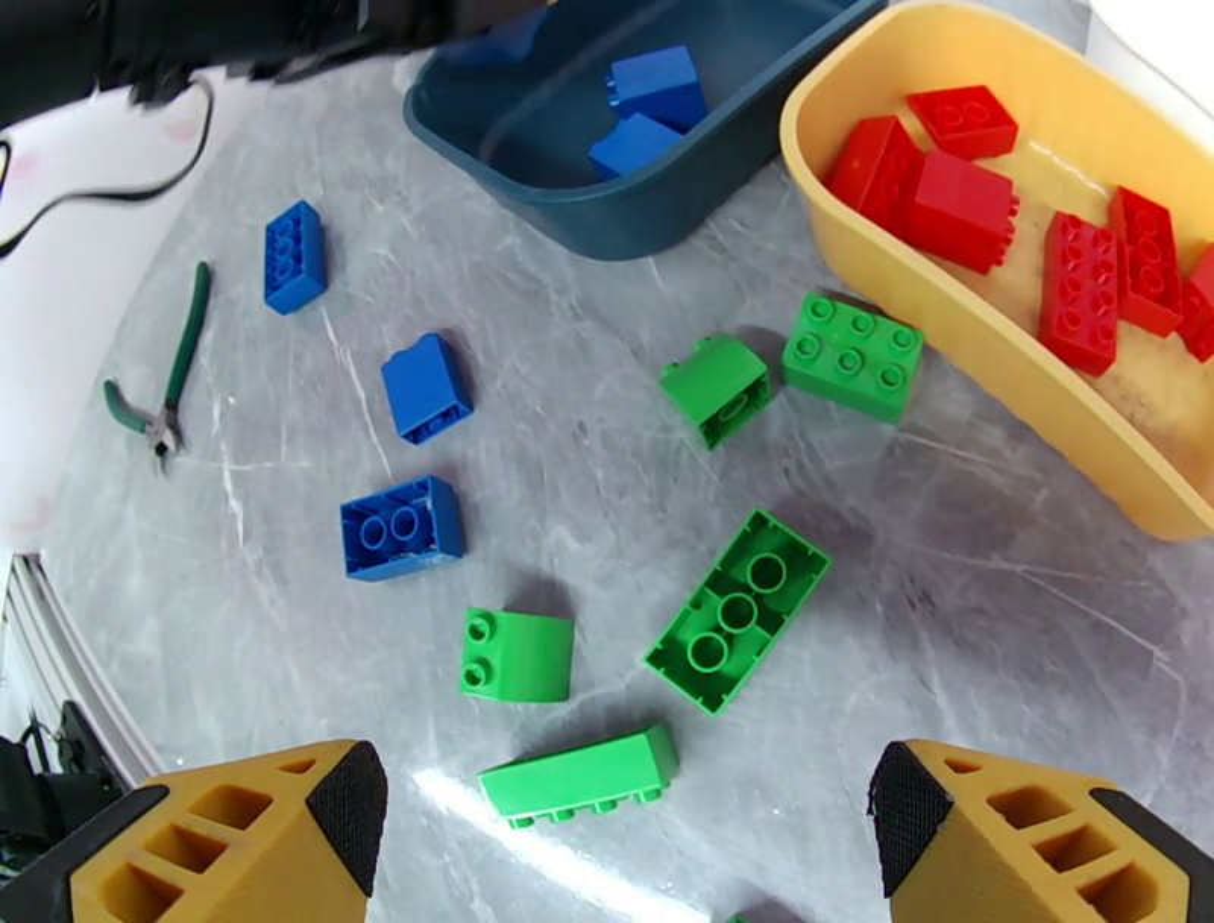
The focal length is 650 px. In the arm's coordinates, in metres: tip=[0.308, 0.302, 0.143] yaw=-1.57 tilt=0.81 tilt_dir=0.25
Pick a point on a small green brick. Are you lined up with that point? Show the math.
Small green brick: at (853, 357)
Going straight down, the gripper lands at: (726, 713)
Gap right in the image: about 0.053 m
Gap up in the image: about 0.120 m
Image right, in the arm's axes = (cos(yaw), sin(yaw)) = (cos(-1.57), sin(-1.57)) = (0.001, -1.000)
Image up, in the arm's axes = (-sin(yaw), cos(yaw)) = (1.000, 0.001)
Move = gap right * image right + gap up * image up = 0.053 * (0.001, -1.000) + 0.120 * (1.000, 0.001) = (0.120, -0.053) m
New position = tip + move = (0.308, 0.302) + (0.120, -0.053) = (0.428, 0.249) m
Length of the move = sqrt(0.120^2 + (-0.053)^2) = 0.131 m
Lined up (within 0.02 m)? 0.131 >= 0.02, so no
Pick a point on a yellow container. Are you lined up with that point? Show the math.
Yellow container: at (1144, 469)
Going straight down, the gripper lands at: (726, 713)
Gap right in the image: about 0.143 m
Gap up in the image: about 0.061 m
Image right, in the arm's axes = (cos(yaw), sin(yaw)) = (cos(-1.57), sin(-1.57)) = (0.001, -1.000)
Image up, in the arm's axes = (-sin(yaw), cos(yaw)) = (1.000, 0.001)
Move = gap right * image right + gap up * image up = 0.143 * (0.001, -1.000) + 0.061 * (1.000, 0.001) = (0.061, -0.143) m
New position = tip + move = (0.308, 0.302) + (0.061, -0.143) = (0.369, 0.159) m
Length of the move = sqrt(0.061^2 + (-0.143)^2) = 0.155 m
Lined up (within 0.02 m)? 0.155 >= 0.02, so no
